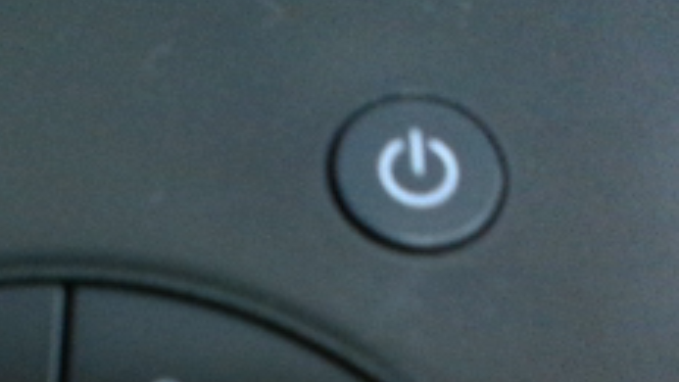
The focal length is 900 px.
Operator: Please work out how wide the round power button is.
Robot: 1.2 centimetres
